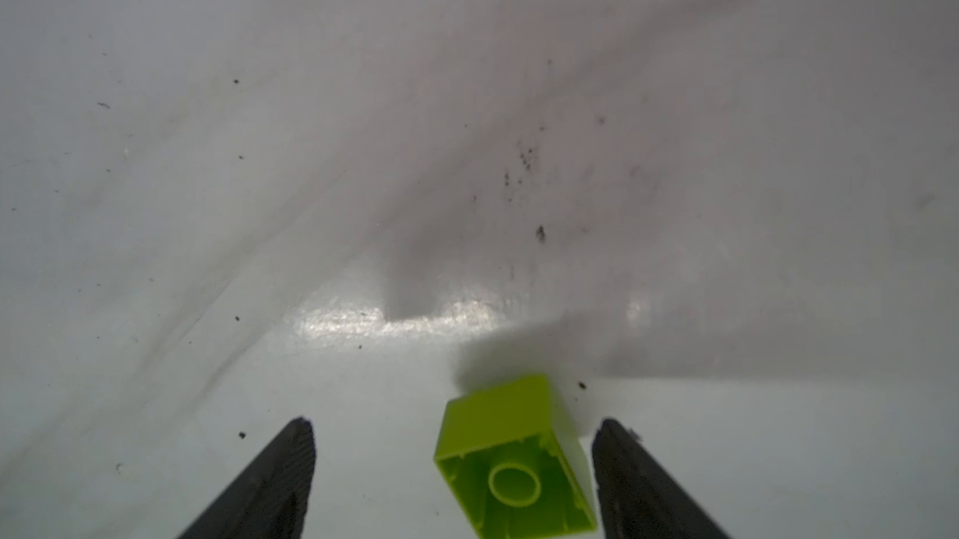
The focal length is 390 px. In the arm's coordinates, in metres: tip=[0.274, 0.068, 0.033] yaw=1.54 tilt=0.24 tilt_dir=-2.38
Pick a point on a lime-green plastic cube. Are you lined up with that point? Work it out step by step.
Lime-green plastic cube: at (512, 461)
Where the gripper would land: (459, 425)
Gap right in the image ≈ 0.014 m
Gap up in the image ≈ -0.006 m
Image right, in the arm's axes = (cos(yaw), sin(yaw)) = (cos(1.54), sin(1.54)) = (0.031, 1.000)
Image up, in the arm's axes = (-sin(yaw), cos(yaw)) = (-1.000, 0.031)
Move = gap right × image right + gap up × image up = 0.014 × (0.031, 1.000) + (-0.006) × (-1.000, 0.031) = (0.006, 0.014) m
New position = tip + move = (0.274, 0.068) + (0.006, 0.014) = (0.280, 0.082) m
Length of the move = √(0.006² + 0.014²) = 0.015 m
Lined up (within 0.02 m)? 0.015 < 0.02, so yes
